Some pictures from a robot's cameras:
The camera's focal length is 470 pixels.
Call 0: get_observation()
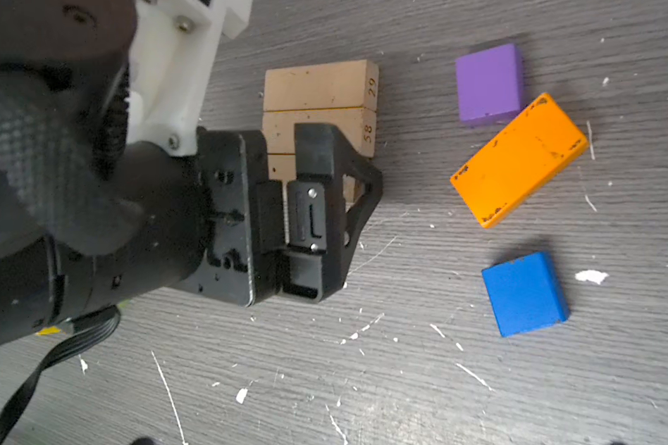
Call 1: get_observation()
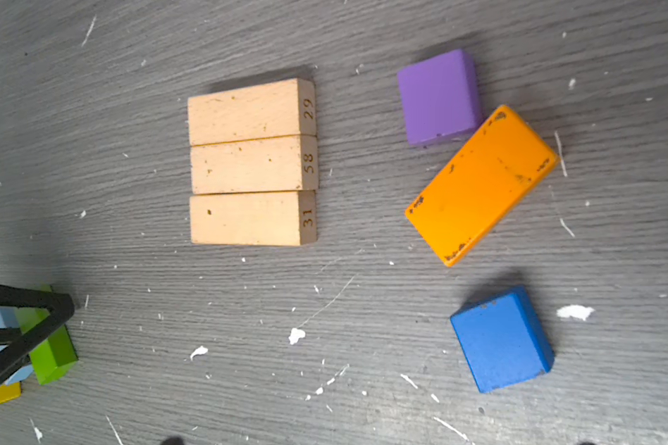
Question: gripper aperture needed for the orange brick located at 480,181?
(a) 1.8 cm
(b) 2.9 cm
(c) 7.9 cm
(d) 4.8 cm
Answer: (b) 2.9 cm

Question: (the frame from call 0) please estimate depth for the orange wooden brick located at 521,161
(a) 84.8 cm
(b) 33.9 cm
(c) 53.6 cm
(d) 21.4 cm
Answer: (d) 21.4 cm

